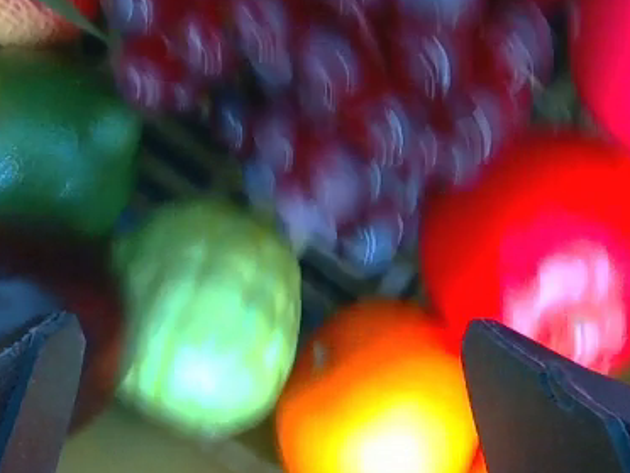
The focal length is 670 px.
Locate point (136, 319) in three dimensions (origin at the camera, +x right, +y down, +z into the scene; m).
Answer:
(-0.053, 0.025, 0.194)

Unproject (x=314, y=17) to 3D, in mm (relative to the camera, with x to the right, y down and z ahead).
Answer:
(0, -49, 150)

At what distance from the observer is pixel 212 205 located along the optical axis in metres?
0.218

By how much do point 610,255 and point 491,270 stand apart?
3.3 centimetres

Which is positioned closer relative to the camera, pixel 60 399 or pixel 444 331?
pixel 60 399

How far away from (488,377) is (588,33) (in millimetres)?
101

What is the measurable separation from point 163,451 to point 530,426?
162 mm

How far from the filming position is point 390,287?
0.812ft

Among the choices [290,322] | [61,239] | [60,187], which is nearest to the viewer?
[61,239]

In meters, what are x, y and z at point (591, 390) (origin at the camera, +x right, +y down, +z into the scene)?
(0.041, 0.023, 0.099)

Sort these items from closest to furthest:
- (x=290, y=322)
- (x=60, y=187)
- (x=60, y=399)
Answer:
(x=60, y=399) < (x=60, y=187) < (x=290, y=322)

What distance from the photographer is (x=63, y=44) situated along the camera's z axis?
19.9cm

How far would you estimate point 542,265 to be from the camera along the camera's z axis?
0.194m

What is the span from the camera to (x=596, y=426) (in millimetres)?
90

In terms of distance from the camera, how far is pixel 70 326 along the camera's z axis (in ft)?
0.469

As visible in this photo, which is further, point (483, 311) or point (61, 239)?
point (483, 311)

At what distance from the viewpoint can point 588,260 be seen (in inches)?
7.62

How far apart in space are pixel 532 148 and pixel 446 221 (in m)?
0.034

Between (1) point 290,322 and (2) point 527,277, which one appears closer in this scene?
(2) point 527,277

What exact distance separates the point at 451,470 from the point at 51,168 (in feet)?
0.502

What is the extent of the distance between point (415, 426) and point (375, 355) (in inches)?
0.99

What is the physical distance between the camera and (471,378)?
0.146 m

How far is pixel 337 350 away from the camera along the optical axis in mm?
220
